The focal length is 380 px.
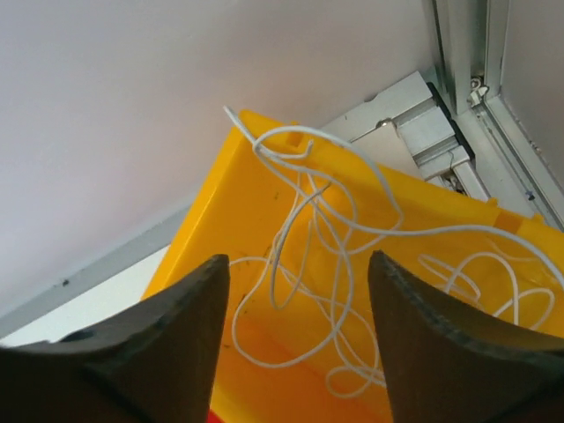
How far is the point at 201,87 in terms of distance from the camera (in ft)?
0.651

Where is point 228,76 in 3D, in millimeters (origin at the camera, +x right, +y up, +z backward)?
(-27, 69, -197)

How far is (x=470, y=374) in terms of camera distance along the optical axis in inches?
2.33

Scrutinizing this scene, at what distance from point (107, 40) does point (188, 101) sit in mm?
52

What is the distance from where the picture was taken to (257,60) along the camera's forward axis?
0.634 ft

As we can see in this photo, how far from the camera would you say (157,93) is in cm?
19.2

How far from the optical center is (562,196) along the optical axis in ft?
0.711

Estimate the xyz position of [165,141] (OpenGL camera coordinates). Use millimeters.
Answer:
(-68, 41, -227)

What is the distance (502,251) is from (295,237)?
0.120 m

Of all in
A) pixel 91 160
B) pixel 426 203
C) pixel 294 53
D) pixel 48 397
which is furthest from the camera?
pixel 91 160

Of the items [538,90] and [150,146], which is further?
[150,146]

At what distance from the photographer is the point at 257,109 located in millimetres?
228

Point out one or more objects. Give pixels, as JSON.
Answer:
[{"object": "white cable", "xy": [313, 189]}]

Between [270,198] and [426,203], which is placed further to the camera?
[270,198]

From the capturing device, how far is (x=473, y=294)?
170 millimetres

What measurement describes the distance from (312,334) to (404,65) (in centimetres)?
17.3

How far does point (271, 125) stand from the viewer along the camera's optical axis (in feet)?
0.564

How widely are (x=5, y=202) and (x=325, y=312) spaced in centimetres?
19.7
